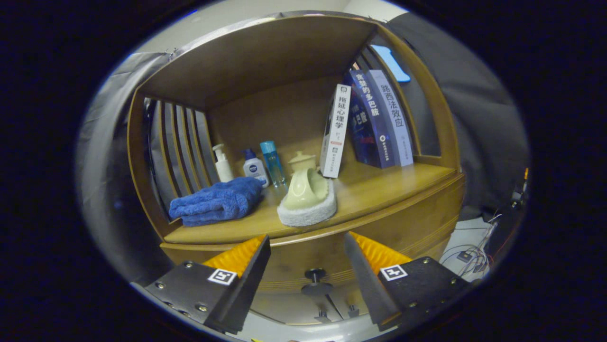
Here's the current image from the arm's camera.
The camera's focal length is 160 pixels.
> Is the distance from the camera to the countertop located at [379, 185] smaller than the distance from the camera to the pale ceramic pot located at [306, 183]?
No
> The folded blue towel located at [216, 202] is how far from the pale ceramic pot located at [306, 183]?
Approx. 0.15 m
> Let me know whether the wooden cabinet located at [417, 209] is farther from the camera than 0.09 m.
Yes
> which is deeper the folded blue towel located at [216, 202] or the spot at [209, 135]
The spot at [209, 135]
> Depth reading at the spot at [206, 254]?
Approx. 0.15 m
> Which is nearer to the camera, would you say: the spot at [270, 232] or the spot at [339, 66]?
The spot at [270, 232]
